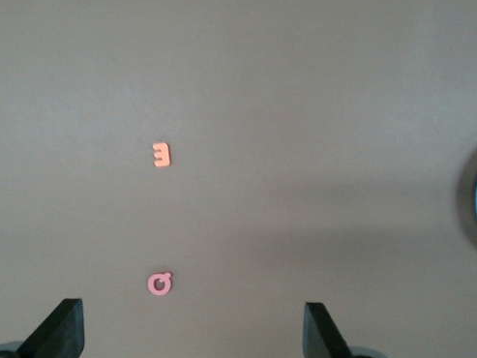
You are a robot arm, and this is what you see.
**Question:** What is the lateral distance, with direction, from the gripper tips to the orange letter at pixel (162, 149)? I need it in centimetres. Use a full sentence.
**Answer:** The lateral move that lines the hand up with the orange letter at pixel (162, 149) is 6.8 cm left.

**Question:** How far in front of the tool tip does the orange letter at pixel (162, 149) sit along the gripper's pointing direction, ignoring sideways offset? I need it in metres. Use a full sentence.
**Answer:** The forward offset of the orange letter at pixel (162, 149) from the gripper's fingertips along the approach axis is 0.369 m.

